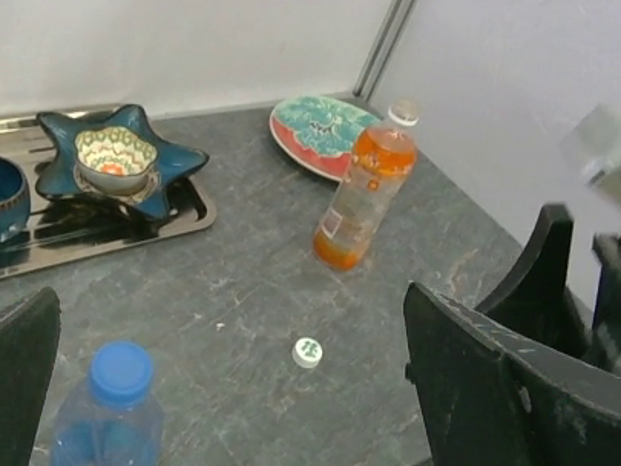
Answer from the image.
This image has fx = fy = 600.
Which side edge of the image is the blue cap located at (123, 370) close to, left or right?
left
In a vertically flipped version of this photo, is the blue cap located at (123, 370) on the right or left?
left
